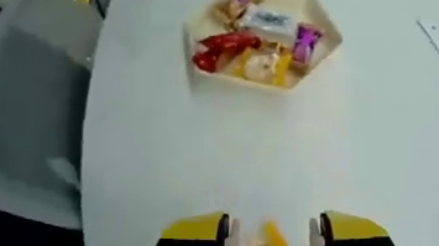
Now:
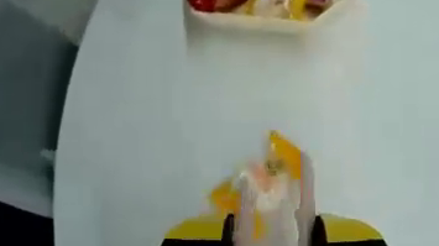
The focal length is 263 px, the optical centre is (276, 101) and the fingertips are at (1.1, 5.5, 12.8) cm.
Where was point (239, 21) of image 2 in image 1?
[234, 81]
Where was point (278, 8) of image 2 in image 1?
[266, 71]
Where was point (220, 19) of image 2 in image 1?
[218, 77]
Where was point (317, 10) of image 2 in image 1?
[299, 73]
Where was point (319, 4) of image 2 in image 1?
[301, 66]
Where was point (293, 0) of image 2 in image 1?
[279, 63]
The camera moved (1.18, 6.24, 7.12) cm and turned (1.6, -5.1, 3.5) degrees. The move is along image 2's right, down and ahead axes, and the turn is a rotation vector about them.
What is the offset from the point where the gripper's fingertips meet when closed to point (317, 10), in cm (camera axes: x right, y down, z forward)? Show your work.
Match in image 1: (299, 73)
Lens distortion: small
Corrected for the turn = (299, 73) rotated by (-1.6, 5.1, -3.5) degrees = (321, 78)
Parallax in y = 78 - 10 = 68 px
Pixels from centre = 78 - 101 = -23 px
Depth = (focal length * move down - pixels from centre * move ahead) / parallax = (263 * 6.24 - (-23) * 7.12) / 68 = (1641.12 - (-163.76)) / 68 = 1804.88 / 68 = 26.5 cm
Right of the camera ≈ 4.4 cm
Down from the camera ≈ -9.7 cm
Offset = (right, down, depth) - fingertips = (4.4, -9.7, 26.5) - (1.1, 5.5, 12.8) = (3.3, -15.2, 13.7) cm
Between the fingers? no
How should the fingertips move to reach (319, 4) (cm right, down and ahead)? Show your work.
Match in image 1: (301, 66)
Lens distortion: too large to triangulate
Depth by eye ≈ 25.9 cm
Right of the camera ≈ 4.5 cm
Down from the camera ≈ -10.2 cm
Offset = (right, down, depth) - fingertips = (4.5, -10.2, 25.9) - (1.1, 5.5, 12.8) = (3.4, -15.7, 13.1) cm
Between the fingers? no
